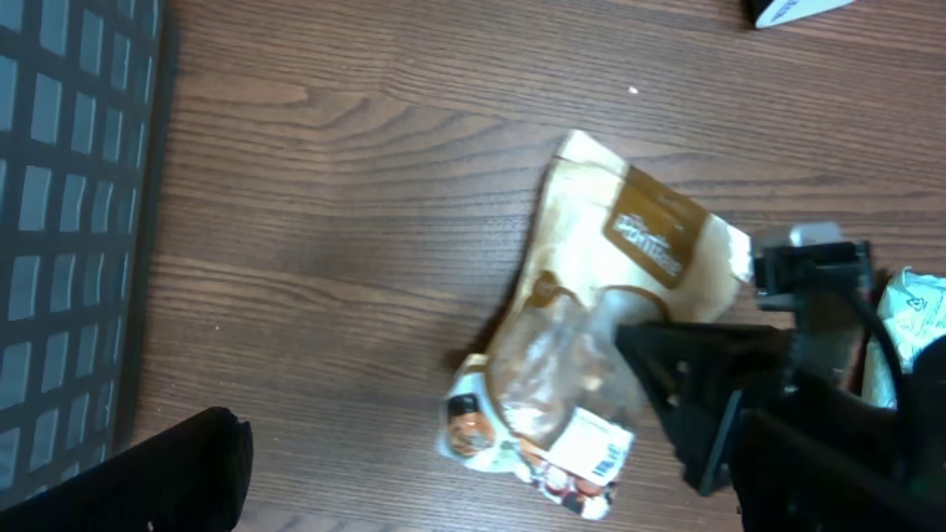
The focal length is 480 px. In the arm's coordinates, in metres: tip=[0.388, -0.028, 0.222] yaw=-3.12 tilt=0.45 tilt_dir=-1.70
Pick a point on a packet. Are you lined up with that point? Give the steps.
Packet: pixel (636, 259)
Where the gripper would land: (451, 313)
Offset right in the image ≈ 0.127 m
Offset up in the image ≈ 0.038 m
Image right, in the arm's axes = (cos(yaw), sin(yaw)) = (cos(-3.12), sin(-3.12)) = (-1.000, -0.022)
Image up, in the arm's axes = (-sin(yaw), cos(yaw)) = (0.022, -1.000)
Move = offset right × image right + offset up × image up = 0.127 × (-1.000, -0.022) + 0.038 × (0.022, -1.000) = (-0.126, -0.041) m
Target = tip + move = (0.388, -0.028) + (-0.126, -0.041) = (0.262, -0.069) m
Distance to move = √((-0.126)² + (-0.041)²) = 0.133 m
Lined up (within 0.02 m)? 0.133 ≥ 0.02, so no
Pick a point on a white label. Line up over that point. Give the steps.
White label: pixel (589, 449)
Where the gripper would land: (451, 313)
Offset right in the image ≈ 0.088 m
Offset up in the image ≈ -0.085 m
Image right, in the arm's axes = (cos(yaw), sin(yaw)) = (cos(-3.12), sin(-3.12)) = (-1.000, -0.022)
Image up, in the arm's axes = (-sin(yaw), cos(yaw)) = (0.022, -1.000)
Move = offset right × image right + offset up × image up = 0.088 × (-1.000, -0.022) + (-0.085) × (0.022, -1.000) = (-0.090, 0.083) m
Target = tip + move = (0.388, -0.028) + (-0.090, 0.083) = (0.298, 0.055) m
Distance to move = √((-0.090)² + 0.083²) = 0.122 m
Lined up before moving (within 0.02 m)? 0.122 ≥ 0.02, so no
